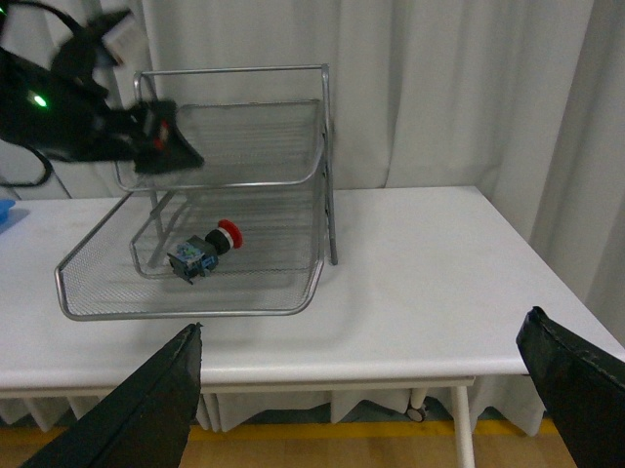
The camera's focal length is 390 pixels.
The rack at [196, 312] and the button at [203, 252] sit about 72 millimeters from each other.
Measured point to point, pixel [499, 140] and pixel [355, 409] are 751 millimeters apart.
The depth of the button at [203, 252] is 410 millimeters.
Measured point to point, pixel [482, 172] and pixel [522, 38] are 240 millimeters apart.
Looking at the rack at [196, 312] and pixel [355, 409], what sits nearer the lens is the rack at [196, 312].
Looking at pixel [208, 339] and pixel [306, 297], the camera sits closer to pixel [306, 297].
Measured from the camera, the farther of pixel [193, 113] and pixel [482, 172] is pixel [482, 172].
